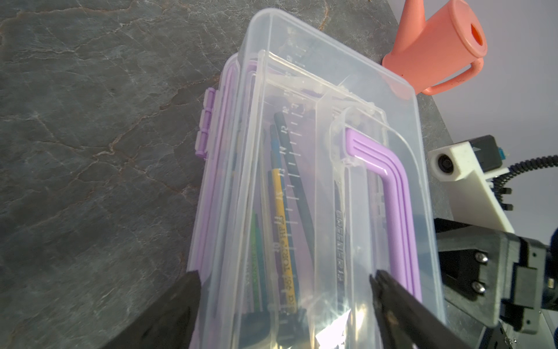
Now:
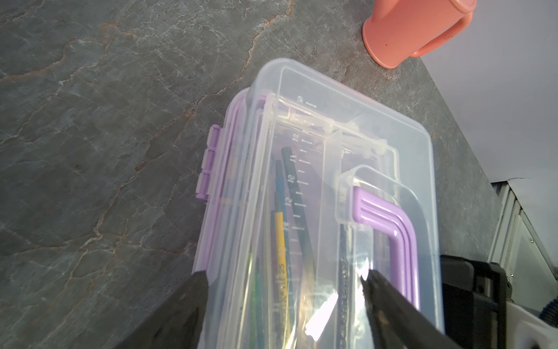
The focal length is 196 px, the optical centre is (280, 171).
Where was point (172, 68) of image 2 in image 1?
[212, 41]
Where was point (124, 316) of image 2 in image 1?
[111, 231]
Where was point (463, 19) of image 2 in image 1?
[474, 65]
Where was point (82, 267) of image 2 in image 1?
[89, 173]
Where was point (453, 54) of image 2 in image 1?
[464, 101]
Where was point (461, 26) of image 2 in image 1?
[472, 73]
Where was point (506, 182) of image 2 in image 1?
hidden
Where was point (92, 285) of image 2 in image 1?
[92, 192]
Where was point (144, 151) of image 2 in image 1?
[170, 96]
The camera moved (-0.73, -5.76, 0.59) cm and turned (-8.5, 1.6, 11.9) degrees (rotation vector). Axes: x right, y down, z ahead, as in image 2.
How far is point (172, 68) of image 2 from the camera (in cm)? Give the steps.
Same point in image 1: (212, 41)
Lens distortion: small, but non-square pixels can throw off triangulation
Depth ≈ 20.1 cm
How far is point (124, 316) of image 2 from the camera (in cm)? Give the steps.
Same point in image 1: (111, 231)
Lens distortion: small, but non-square pixels can throw off triangulation
Depth ≈ 15.3 cm
